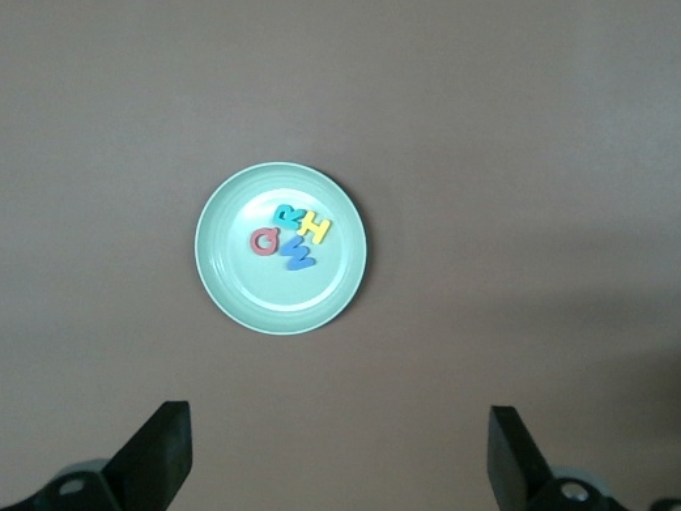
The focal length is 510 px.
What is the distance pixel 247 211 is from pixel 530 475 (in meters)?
0.526

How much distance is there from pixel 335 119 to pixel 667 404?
51.8 cm

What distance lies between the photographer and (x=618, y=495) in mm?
600

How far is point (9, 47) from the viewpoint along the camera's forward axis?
0.623m

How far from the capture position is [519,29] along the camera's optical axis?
0.550 meters

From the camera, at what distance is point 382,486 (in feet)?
2.080

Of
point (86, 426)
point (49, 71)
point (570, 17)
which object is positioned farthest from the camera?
point (86, 426)

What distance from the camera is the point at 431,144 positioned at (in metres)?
0.577

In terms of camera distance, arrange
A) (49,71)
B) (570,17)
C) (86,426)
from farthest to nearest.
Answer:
(86,426)
(49,71)
(570,17)

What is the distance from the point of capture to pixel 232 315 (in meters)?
0.604

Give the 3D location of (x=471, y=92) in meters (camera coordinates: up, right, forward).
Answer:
(0.187, 0.150, 0.565)

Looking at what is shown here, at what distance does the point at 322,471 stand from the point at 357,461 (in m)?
0.046

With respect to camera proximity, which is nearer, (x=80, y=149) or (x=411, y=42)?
(x=411, y=42)

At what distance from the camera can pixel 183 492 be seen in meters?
0.666

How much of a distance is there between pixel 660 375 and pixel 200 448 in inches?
22.40

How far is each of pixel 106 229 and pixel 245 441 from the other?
0.313 meters

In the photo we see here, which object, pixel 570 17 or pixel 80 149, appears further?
pixel 80 149

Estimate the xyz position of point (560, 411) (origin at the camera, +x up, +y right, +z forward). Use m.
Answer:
(-0.187, 0.264, 0.596)

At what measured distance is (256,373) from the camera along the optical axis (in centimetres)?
63.5

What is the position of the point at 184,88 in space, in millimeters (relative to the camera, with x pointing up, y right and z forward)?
(198, -183, 604)

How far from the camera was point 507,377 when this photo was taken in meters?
0.598

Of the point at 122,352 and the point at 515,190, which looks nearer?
the point at 515,190

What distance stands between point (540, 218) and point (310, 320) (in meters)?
0.292
